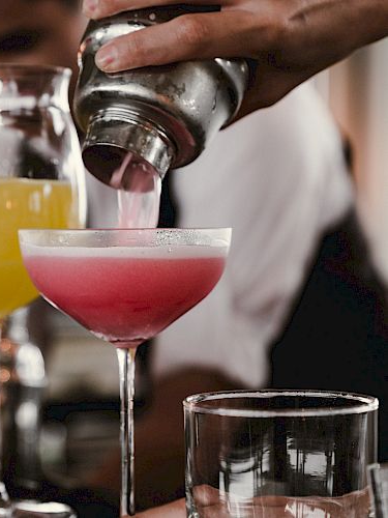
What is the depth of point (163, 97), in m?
0.866
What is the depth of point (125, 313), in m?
0.875
